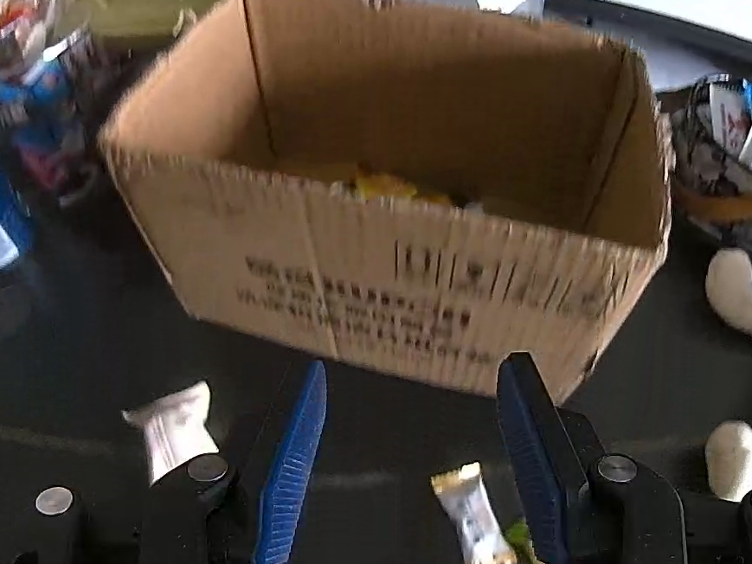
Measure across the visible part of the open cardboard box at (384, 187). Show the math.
Real size ≈ 20.6 cm
Edge pixels: (354, 366), (416, 3)
Size in the image = √((416 − 354)² + (366 − 3)²) = 368 px
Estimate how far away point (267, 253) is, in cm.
22.5
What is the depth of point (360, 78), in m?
0.323
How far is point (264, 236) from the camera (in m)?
0.215
